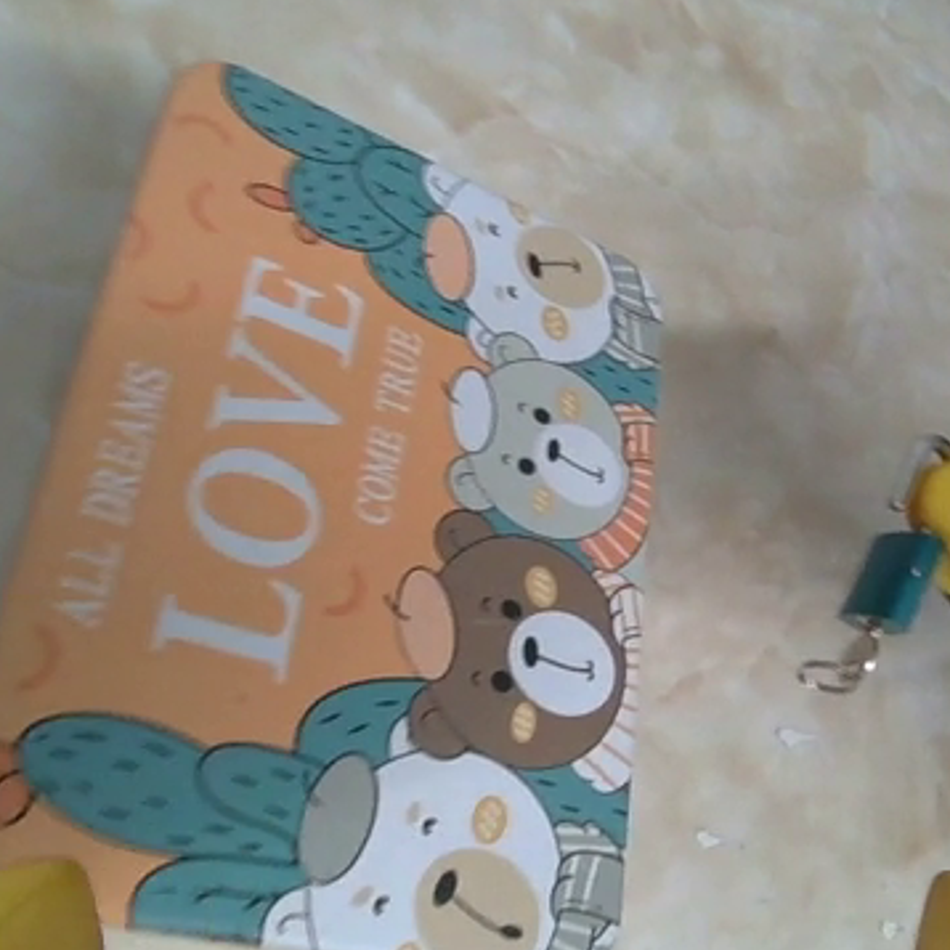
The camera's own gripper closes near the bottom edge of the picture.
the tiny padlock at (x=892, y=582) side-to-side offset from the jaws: 0.096 meters right.
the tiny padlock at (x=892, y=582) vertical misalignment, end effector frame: 0.052 meters down.
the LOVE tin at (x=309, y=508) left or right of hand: Left.
